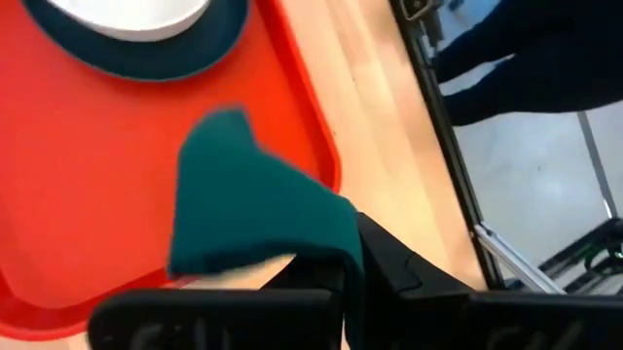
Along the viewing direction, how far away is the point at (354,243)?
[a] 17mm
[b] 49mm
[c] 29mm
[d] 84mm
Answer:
d
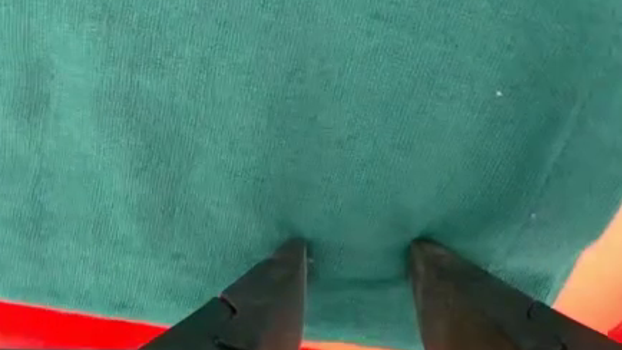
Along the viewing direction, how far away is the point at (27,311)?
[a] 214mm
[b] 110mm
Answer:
b
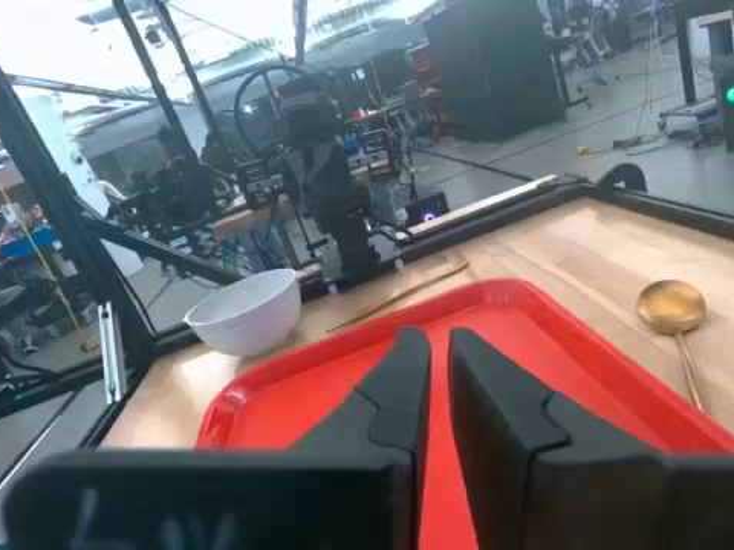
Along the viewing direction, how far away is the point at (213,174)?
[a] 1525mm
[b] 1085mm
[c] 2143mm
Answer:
c
